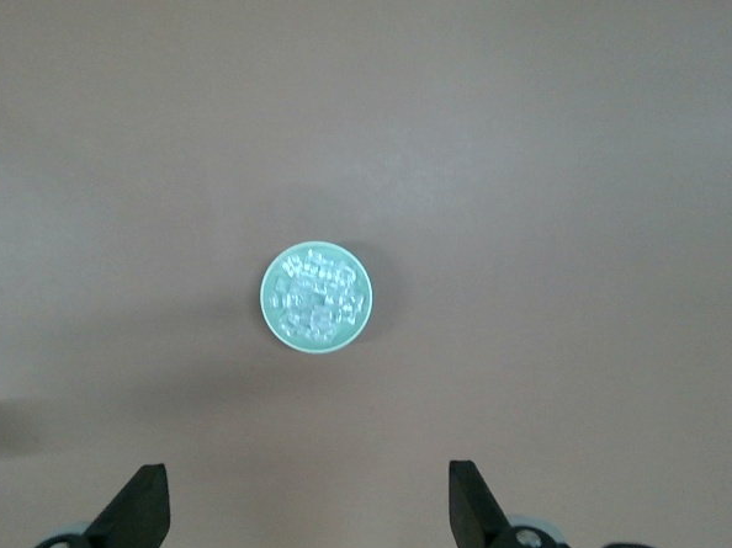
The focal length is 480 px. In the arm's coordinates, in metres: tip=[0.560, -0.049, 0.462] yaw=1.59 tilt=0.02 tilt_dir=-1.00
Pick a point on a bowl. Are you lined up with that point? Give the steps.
Bowl: pixel (317, 296)
Where the gripper would land: (333, 302)
Offset right in the image ~ -0.021 m
Offset up in the image ~ 0.007 m
Image right, in the arm's axes = (cos(yaw), sin(yaw)) = (cos(1.59), sin(1.59)) = (-0.019, 1.000)
Image up, in the arm's axes = (-sin(yaw), cos(yaw)) = (-1.000, -0.019)
Move = offset right * image right + offset up * image up = -0.021 * (-0.019, 1.000) + 0.007 * (-1.000, -0.019) = (-0.007, -0.021) m
Goal = tip + move = (0.560, -0.049) + (-0.007, -0.021) = (0.553, -0.070) m
Length of the move = sqrt((-0.007)**2 + (-0.021)**2) = 0.022 m
Lined up (within 0.02 m)? 0.022 >= 0.02, so no
